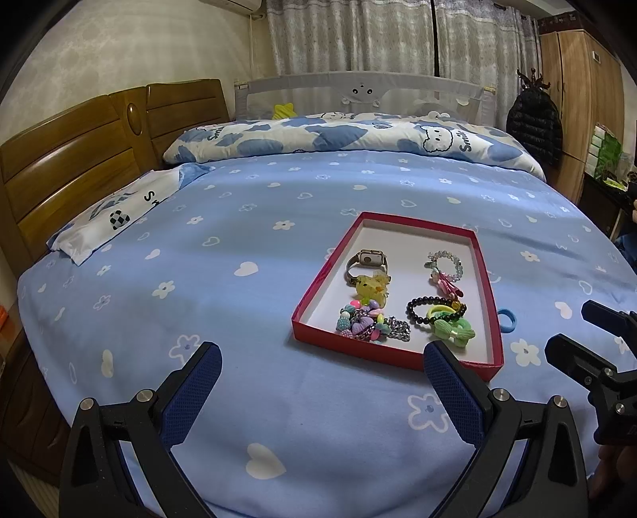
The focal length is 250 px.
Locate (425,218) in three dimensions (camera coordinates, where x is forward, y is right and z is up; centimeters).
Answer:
(46.6, 21.3, 11.3)

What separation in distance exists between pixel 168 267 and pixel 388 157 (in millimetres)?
871

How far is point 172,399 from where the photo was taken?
0.207ft

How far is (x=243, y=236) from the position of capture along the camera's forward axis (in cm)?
45.0

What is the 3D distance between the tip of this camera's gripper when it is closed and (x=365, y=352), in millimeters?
105

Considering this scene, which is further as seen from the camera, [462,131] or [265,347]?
[462,131]

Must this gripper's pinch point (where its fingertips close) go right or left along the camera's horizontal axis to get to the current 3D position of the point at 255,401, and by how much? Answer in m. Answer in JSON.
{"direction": "left", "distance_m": 0.060}

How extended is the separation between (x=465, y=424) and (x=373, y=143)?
1102 mm

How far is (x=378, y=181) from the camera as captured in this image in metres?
0.653

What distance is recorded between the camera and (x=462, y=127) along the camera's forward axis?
98.4cm

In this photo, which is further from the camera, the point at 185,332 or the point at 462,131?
the point at 462,131

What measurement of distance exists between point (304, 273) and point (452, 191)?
512 mm

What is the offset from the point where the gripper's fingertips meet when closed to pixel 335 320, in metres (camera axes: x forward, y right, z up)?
(0.141, 0.015, -0.018)

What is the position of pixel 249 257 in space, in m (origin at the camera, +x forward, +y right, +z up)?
(0.388, -0.119, 0.025)

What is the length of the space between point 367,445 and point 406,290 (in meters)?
0.201

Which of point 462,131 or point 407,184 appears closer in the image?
point 407,184

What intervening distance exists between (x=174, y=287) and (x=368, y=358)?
0.989ft

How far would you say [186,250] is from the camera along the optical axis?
16.69 inches

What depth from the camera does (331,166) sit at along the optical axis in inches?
30.90

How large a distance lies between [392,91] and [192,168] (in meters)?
1.346

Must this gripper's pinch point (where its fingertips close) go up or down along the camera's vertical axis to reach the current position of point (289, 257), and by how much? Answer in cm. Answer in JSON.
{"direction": "up", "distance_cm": 5.9}

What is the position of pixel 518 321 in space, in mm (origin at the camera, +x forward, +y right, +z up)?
(236, 251, -62)

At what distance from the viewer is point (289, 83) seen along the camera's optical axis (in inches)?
53.86

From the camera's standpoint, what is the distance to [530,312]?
0.245 metres

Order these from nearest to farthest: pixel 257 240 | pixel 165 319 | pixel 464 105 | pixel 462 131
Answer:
pixel 165 319, pixel 257 240, pixel 462 131, pixel 464 105

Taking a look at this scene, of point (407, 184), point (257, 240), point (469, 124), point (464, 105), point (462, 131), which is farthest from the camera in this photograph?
point (464, 105)

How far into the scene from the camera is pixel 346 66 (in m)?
1.665
